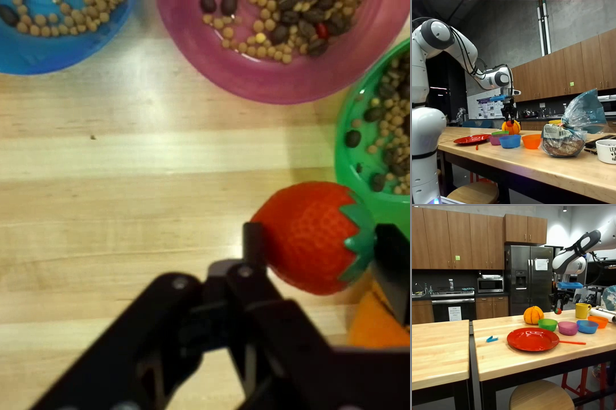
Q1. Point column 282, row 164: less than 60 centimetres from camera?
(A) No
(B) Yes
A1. (B) Yes

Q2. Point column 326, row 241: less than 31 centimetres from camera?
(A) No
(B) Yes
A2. (B) Yes

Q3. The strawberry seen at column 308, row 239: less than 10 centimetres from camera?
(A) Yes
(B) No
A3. (B) No

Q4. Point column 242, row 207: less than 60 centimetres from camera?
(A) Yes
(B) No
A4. (A) Yes

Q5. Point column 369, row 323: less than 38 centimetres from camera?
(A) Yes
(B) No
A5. (A) Yes

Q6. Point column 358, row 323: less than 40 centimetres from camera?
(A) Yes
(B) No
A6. (A) Yes

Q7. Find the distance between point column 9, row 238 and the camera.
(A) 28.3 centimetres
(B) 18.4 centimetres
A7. (A) 28.3 centimetres

